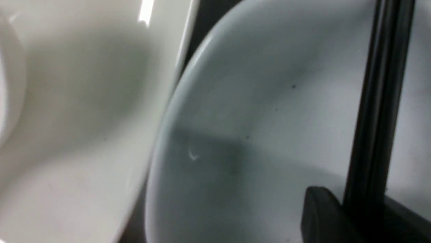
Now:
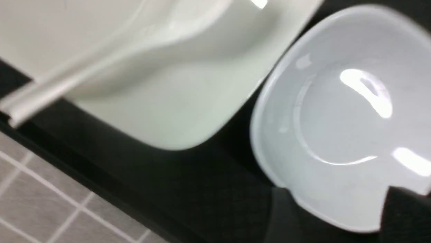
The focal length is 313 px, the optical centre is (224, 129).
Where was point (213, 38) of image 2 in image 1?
[77, 112]
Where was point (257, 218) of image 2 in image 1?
out of view
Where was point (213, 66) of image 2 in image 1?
[90, 155]
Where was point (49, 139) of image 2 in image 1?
out of view
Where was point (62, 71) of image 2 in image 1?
out of view
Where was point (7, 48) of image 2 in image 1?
out of view
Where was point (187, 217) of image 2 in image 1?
out of view
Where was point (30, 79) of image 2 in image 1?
out of view
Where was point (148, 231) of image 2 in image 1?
out of view
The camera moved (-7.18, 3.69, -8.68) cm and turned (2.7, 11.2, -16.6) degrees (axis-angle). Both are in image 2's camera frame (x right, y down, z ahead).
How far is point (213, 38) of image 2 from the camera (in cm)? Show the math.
In image 1: (77, 112)
Lens distortion: small
With the camera's turn undone = (77, 112) rotated by (-2.7, -11.2, 16.6) degrees = (6, 70)
Shift in x = 6 − 213 = -207 px
Pixels from centre = 6 − 224 = -218 px
Depth = (focal length × move right − pixels from centre × move ahead) / shift = (313 × (-7.18) − (-218) × (-8.68)) / (-207) = (-2247.34 − 1892.24) / (-207) = -4139.58 / (-207) = 20.0 cm
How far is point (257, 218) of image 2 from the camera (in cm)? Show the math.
In image 1: out of view, so can't triangulate
Depth ≈ 23.2 cm
